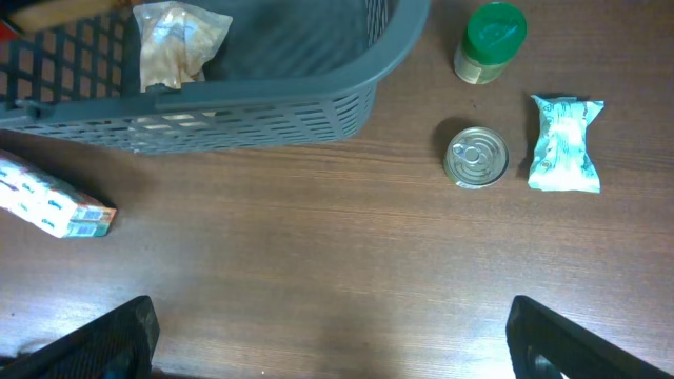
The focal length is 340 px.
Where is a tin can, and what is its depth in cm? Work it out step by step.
Location: (476, 157)
Opposite edges: (444, 158), (508, 158)
Span in pixels = 508 - 444 = 64 px
Physical span ~ 7.6 cm
Depth = focal length * physical span / span in pixels = 340 * 7.6 / 64 = 40.4 cm
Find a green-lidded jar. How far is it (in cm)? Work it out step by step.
Location: (495, 35)
Opposite edges: (465, 31), (513, 55)
Span in pixels = sqrt((513 - 465)**2 + (55 - 31)**2) = 54 px
Physical span ~ 6.2 cm
Depth = focal length * physical span / span in pixels = 340 * 6.2 / 54 = 39.0 cm
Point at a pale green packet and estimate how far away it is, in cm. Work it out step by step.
Location: (562, 172)
Opposite edges: (564, 189), (567, 97)
Span in pixels = sqrt((567 - 564)**2 + (189 - 97)**2) = 92 px
Physical span ~ 11.7 cm
Depth = focal length * physical span / span in pixels = 340 * 11.7 / 92 = 43.2 cm
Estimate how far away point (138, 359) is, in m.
0.085
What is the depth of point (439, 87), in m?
0.478
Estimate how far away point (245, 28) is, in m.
0.499
